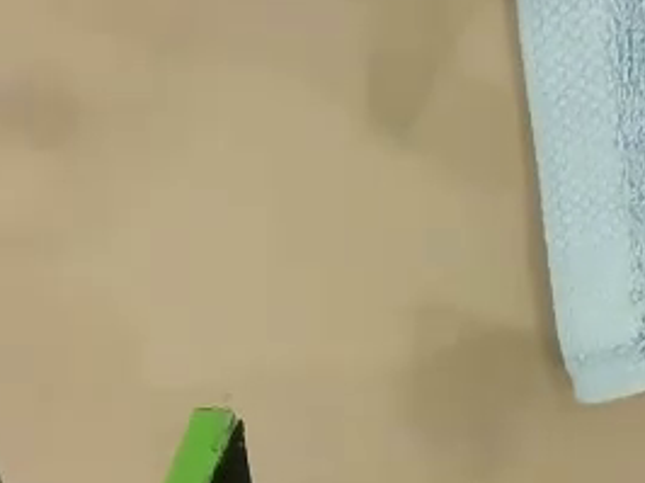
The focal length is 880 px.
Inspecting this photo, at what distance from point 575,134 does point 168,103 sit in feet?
0.30

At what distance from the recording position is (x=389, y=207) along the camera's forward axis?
0.19 meters

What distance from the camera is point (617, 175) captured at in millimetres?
178

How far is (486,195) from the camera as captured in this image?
0.19 meters

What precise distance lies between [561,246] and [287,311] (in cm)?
6.6

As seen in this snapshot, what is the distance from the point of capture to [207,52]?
0.19 metres

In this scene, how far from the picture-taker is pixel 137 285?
21.7 cm

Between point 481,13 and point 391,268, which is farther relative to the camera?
point 391,268

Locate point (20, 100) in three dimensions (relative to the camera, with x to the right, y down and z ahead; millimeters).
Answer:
(-75, -33, 206)

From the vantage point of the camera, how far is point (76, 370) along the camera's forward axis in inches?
9.16

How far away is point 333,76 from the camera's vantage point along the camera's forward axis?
18.5 cm

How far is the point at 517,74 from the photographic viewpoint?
0.17 metres

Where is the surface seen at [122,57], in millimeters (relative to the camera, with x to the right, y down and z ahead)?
(-47, -41, 195)

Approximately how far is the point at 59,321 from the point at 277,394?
0.203 ft

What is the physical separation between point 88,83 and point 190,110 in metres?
0.03

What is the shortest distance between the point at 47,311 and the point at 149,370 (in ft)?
0.10

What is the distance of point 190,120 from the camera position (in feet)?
0.65

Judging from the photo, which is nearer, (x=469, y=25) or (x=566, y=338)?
(x=469, y=25)

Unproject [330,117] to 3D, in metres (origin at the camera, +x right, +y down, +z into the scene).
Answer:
(0.002, -0.027, 0.189)

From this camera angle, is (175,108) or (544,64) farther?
(175,108)
